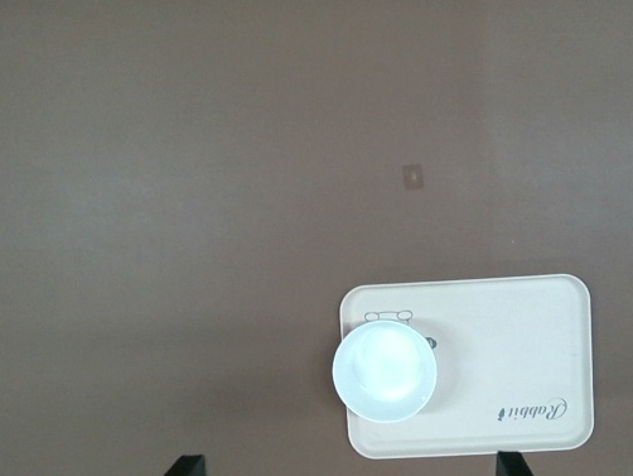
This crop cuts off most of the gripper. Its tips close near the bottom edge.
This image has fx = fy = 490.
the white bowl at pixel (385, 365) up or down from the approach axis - down
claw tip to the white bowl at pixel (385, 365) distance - 17.2 in
